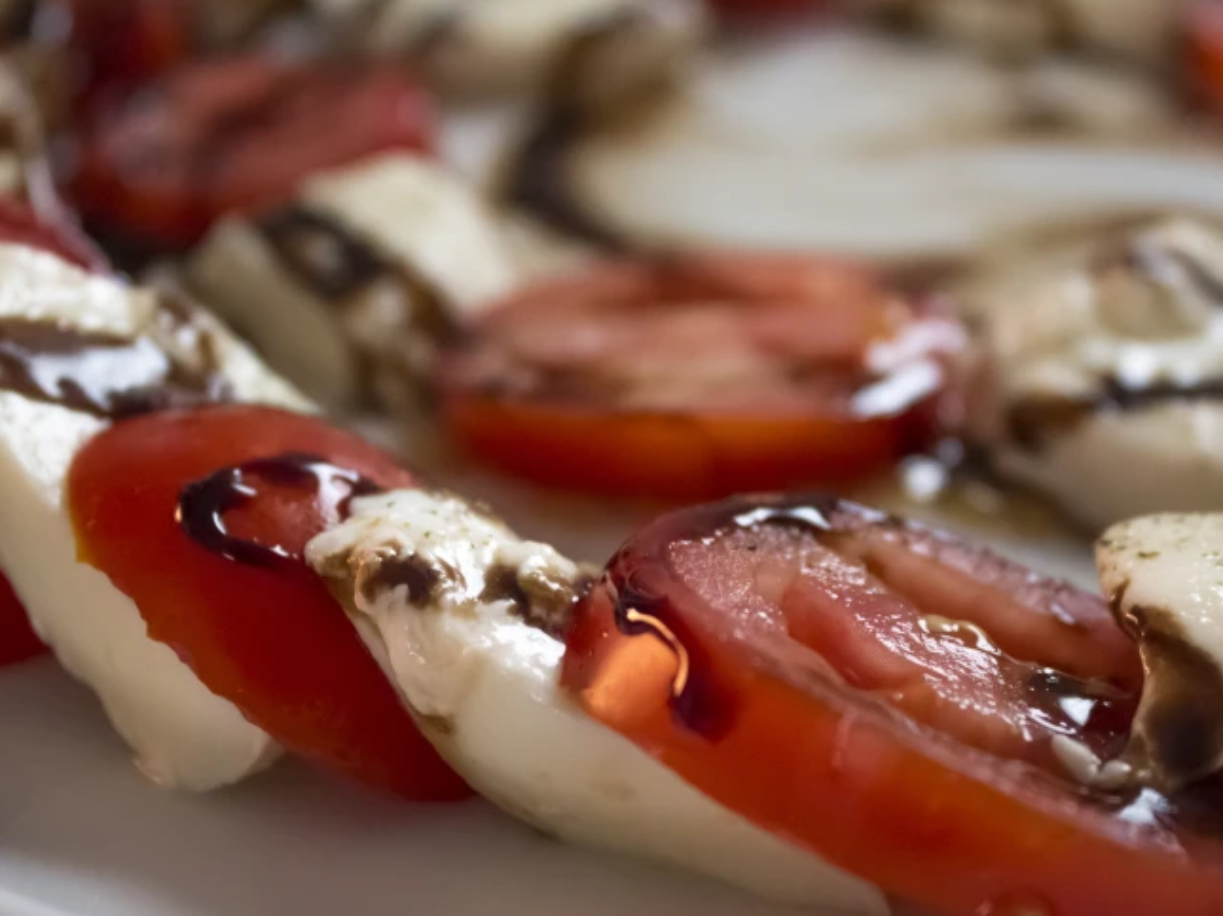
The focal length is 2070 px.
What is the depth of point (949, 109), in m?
0.329
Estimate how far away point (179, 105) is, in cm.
29.5
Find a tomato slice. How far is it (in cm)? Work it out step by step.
Location: (702, 380)
Edges: (444, 391), (960, 365)
Apparent size = sqrt((960 - 444)**2 + (391 - 365)**2) = 517 px
Actual size ~ 5.8 cm
Depth = focal length * actual size / apparent size = 2070 * 5.8 / 517 = 23.2 cm
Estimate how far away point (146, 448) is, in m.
0.188
